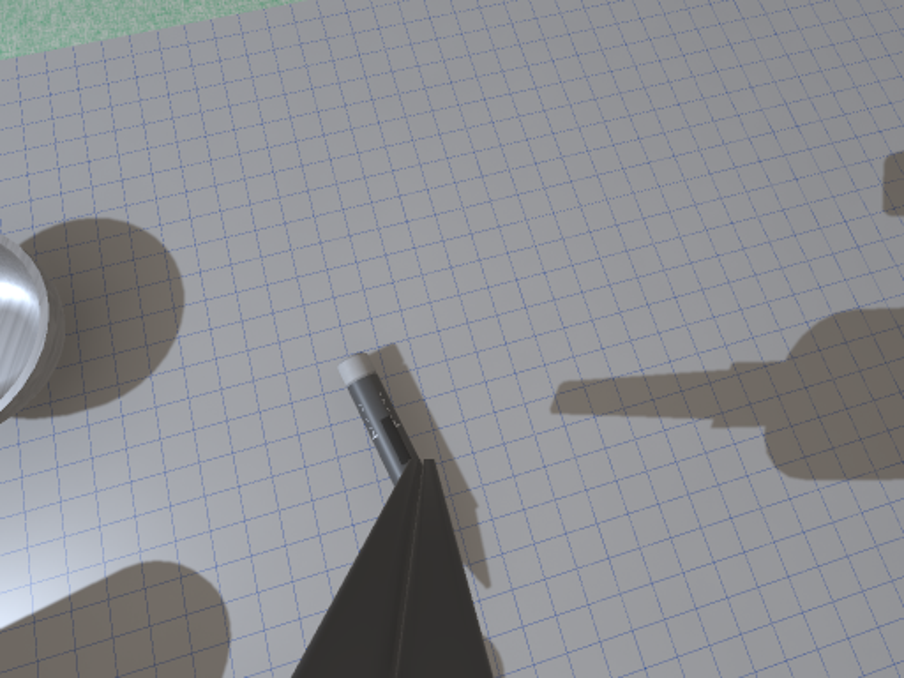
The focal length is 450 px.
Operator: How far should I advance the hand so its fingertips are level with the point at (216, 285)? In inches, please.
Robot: Roughly 2.9 in
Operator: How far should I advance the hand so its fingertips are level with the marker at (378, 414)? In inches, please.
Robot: Roughly 1.5 in
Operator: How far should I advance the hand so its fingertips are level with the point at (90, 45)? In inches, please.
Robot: Roughly 5.0 in
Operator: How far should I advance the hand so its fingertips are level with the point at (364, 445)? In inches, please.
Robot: Roughly 1.8 in
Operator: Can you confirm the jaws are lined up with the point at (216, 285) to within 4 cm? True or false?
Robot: False
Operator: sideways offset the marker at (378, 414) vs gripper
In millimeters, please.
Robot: Left: 19 mm
